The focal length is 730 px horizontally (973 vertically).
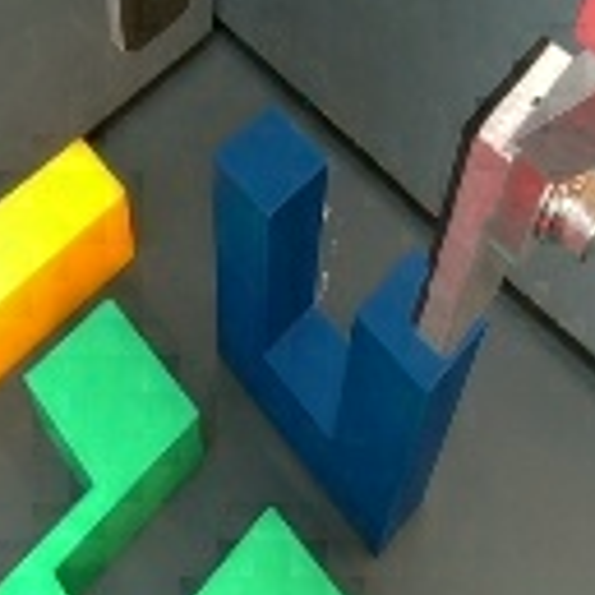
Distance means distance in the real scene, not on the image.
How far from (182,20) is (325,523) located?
23.8 cm

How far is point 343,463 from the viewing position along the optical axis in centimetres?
28.6

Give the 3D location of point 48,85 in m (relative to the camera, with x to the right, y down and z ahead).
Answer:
(-0.133, -0.085, 0.375)

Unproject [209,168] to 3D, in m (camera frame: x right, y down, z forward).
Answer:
(-0.048, -0.053, 0.392)

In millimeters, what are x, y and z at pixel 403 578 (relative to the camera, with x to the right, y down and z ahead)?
(42, 86, 298)

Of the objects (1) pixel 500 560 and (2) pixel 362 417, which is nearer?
(2) pixel 362 417

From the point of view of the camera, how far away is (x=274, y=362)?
29.8cm

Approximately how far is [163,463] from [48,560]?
5.3cm

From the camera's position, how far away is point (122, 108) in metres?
0.409

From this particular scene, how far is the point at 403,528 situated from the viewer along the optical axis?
0.308 metres

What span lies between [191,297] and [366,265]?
8.9 cm

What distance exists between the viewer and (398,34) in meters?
0.385

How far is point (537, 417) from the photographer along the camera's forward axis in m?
0.336

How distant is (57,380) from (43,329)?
4.6 centimetres

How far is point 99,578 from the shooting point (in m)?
0.288

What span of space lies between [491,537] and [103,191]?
20.5cm

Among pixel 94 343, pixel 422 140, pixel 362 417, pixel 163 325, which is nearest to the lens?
pixel 362 417

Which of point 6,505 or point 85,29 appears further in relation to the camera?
point 85,29

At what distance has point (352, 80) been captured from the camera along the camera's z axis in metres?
0.400

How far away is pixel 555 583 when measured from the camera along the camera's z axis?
11.87 inches

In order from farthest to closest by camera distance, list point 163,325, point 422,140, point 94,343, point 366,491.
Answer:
point 422,140, point 163,325, point 94,343, point 366,491

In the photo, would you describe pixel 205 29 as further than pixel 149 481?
Yes

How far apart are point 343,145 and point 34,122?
16.8 cm
